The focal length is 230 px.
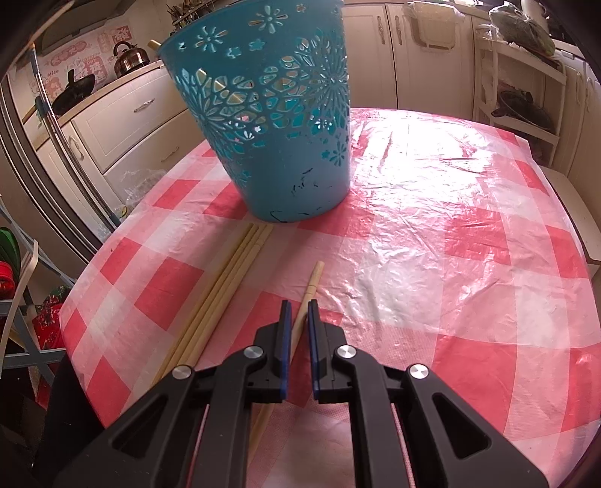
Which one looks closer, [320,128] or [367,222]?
[320,128]

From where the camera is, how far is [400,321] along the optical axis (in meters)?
0.114

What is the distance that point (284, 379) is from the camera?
0.072 metres

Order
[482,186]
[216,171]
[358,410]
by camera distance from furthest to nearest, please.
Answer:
[216,171] > [482,186] > [358,410]

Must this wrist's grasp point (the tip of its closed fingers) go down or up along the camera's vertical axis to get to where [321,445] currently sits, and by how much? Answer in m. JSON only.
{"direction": "down", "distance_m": 0.056}

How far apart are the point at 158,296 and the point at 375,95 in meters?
1.124

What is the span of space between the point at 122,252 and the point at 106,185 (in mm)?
922

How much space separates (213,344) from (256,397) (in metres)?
0.074

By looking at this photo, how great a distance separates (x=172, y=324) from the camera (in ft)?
0.471

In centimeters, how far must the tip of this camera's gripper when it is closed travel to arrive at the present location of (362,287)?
3.9

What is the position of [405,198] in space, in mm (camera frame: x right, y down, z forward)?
(87, -44, 174)

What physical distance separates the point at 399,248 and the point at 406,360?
75 mm

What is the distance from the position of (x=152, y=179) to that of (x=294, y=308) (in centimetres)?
104.5

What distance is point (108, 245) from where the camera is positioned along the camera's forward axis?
0.229 m

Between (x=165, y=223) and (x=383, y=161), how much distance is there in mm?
247

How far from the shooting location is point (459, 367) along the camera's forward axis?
0.284 ft

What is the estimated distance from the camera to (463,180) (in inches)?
6.76

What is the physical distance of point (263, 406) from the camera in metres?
0.100

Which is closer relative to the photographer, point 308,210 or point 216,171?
point 308,210

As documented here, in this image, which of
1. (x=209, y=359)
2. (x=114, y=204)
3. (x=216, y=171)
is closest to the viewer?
(x=209, y=359)

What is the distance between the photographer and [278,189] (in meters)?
0.157

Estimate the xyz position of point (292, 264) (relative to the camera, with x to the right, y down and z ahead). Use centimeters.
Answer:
(-0.5, 0.9, 15.8)

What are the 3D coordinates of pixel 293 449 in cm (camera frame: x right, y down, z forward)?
(-0.3, 9.6, 8.1)

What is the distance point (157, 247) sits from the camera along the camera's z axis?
20.4 cm

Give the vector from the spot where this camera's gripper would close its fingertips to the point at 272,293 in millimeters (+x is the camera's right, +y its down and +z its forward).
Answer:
(-19, -10, 17)

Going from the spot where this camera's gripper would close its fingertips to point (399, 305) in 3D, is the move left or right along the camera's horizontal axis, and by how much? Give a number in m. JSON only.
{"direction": "right", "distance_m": 0.055}

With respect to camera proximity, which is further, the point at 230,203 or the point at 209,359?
the point at 230,203
